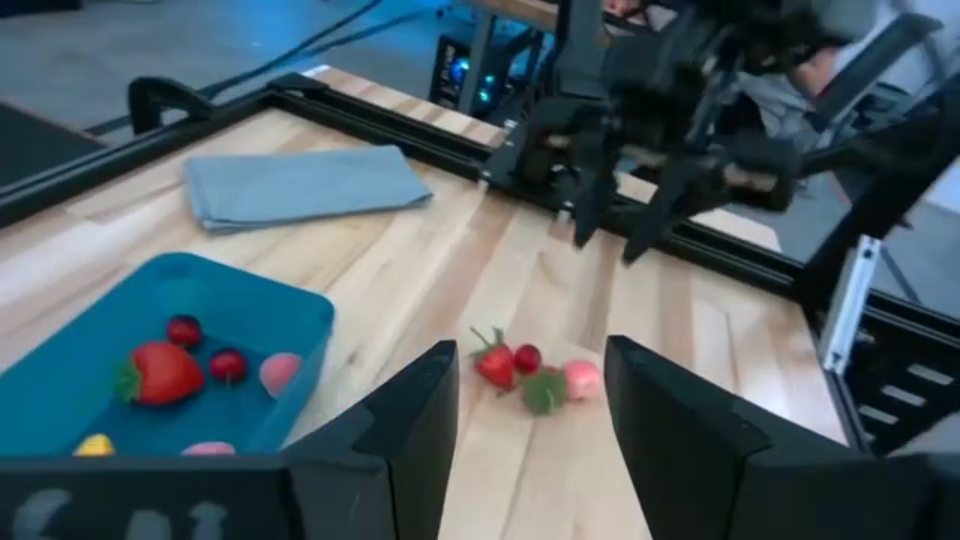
| sideways alignment to the red cherry at pixel (185, 335) | 21.7 centimeters left |
| forward distance from fingertips along the gripper's pointing direction to the red cherry at pixel (185, 335) | 19.9 centimeters |
